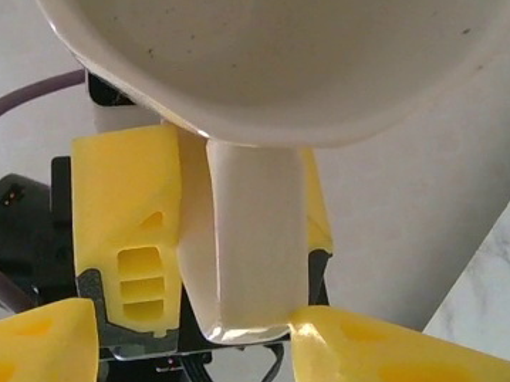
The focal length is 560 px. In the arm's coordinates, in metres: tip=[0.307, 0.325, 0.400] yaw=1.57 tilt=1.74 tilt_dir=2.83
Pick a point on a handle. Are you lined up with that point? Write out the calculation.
Handle: at (259, 182)
Going straight down, the gripper lands at: (206, 333)
Error right in the image: about 0.027 m
Error up in the image: about -0.002 m
Image right, in the arm's axes = (cos(yaw), sin(yaw)) = (cos(1.57), sin(1.57)) = (0.001, 1.000)
Image up, in the arm's axes = (-sin(yaw), cos(yaw)) = (-1.000, 0.001)
Move = error right * image right + error up * image up = 0.027 * (0.001, 1.000) + (-0.002) * (-1.000, 0.001) = (0.002, 0.027) m
New position = tip + move = (0.307, 0.325) + (0.002, 0.027) = (0.309, 0.352) m
Length of the move = sqrt(0.002^2 + 0.027^2) = 0.027 m
Lined up (within 0.02 m)? 0.027 >= 0.02, so no
